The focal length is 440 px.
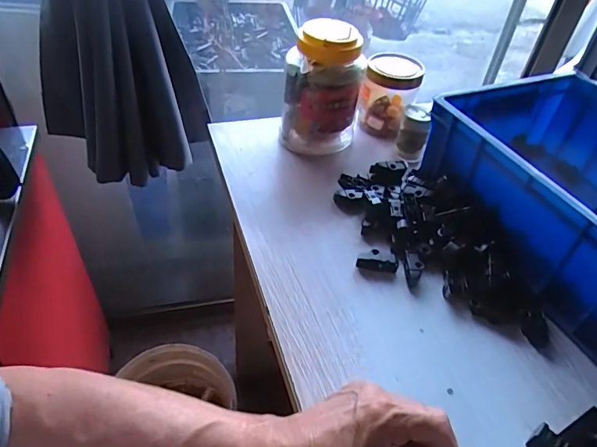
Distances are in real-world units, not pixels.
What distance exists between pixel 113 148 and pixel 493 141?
540mm

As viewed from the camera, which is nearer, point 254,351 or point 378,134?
point 378,134

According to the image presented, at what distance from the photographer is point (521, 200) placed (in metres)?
0.480

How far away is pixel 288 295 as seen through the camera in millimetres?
482

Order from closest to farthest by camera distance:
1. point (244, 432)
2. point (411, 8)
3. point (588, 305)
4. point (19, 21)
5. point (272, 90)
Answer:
point (244, 432) → point (588, 305) → point (19, 21) → point (272, 90) → point (411, 8)

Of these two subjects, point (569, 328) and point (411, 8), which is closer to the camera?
point (569, 328)

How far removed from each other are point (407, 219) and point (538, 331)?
0.181 meters

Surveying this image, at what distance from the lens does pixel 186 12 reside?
1.315 m

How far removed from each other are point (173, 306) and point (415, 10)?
59.00 inches

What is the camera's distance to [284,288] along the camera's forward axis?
488 mm

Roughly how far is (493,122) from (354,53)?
8.65 inches

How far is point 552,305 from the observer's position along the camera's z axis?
0.468 meters

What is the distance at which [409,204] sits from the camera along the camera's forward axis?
551mm

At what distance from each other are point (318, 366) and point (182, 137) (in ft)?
1.380

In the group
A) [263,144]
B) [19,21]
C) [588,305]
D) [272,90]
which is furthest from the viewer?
[272,90]

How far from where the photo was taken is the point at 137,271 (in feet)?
4.768

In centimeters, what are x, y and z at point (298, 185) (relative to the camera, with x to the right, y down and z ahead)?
(-0.1, -5.3, 61.7)

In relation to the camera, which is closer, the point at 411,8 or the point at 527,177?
the point at 527,177

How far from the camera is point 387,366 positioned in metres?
0.427

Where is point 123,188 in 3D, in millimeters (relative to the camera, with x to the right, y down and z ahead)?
(-399, -79, 1009)

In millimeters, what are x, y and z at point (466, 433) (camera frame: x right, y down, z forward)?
(146, 183, 386)

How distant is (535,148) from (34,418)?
28.57 inches

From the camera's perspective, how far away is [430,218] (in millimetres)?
535
